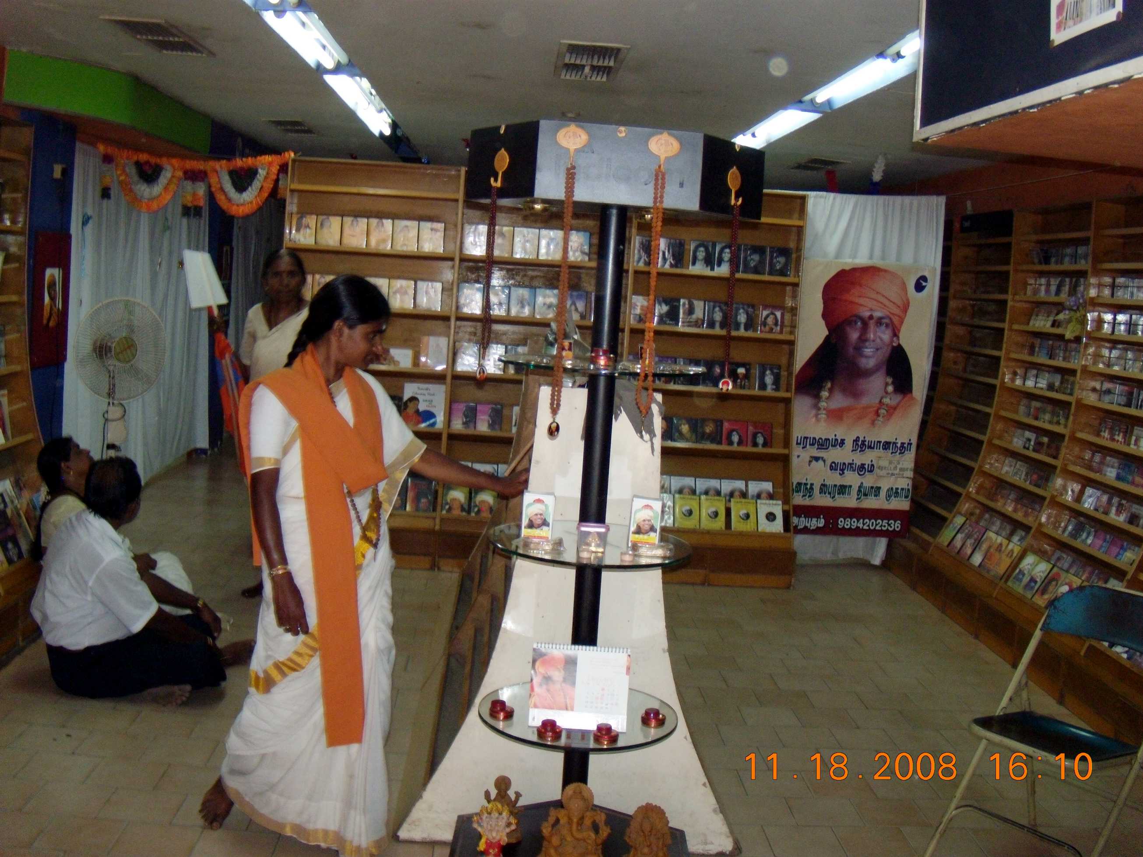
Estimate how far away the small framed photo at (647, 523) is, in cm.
269.5
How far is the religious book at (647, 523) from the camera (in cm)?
269.5
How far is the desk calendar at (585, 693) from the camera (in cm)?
270.1
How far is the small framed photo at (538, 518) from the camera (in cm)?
255.8
